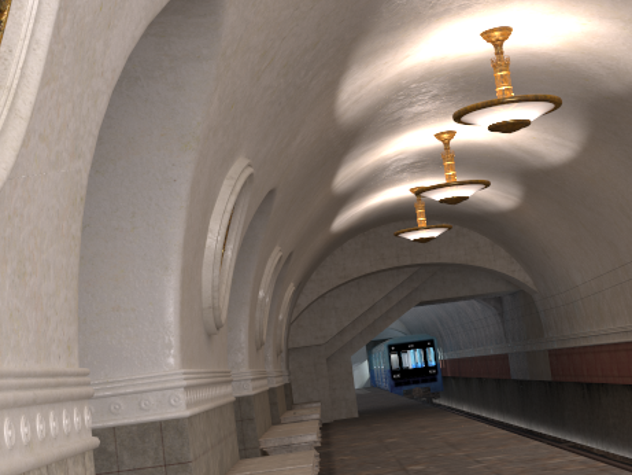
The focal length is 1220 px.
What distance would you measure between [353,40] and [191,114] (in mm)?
3189

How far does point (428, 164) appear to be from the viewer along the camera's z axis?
18.3 metres

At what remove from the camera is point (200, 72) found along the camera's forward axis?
241 inches

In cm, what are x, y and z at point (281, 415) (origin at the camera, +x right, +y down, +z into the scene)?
(-54, 283, 1941)

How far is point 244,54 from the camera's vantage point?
6661 millimetres

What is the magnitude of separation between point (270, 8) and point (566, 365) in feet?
61.3

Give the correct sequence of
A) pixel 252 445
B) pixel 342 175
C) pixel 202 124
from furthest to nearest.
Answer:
pixel 342 175 > pixel 252 445 > pixel 202 124

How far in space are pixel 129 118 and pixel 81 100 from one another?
2524 millimetres

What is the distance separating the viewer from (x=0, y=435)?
2.90 m

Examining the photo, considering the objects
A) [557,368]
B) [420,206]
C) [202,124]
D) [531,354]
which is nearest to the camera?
[202,124]

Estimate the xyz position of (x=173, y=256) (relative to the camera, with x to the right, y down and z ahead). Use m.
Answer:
(-0.77, 0.10, 6.68)

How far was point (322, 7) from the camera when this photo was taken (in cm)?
772

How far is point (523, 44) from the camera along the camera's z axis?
1169cm

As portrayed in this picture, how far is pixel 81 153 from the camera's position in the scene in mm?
3933

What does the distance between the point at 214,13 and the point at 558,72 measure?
7560 millimetres

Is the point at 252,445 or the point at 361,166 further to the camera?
the point at 361,166

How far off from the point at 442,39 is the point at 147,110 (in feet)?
17.1

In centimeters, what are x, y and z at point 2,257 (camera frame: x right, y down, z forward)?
(-77, 5, 305)

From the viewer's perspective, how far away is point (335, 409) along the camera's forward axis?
1081 inches

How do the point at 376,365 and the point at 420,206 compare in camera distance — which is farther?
the point at 376,365

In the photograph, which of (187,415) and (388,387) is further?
(388,387)

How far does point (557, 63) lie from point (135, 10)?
8.70 m

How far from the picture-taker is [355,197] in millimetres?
18963
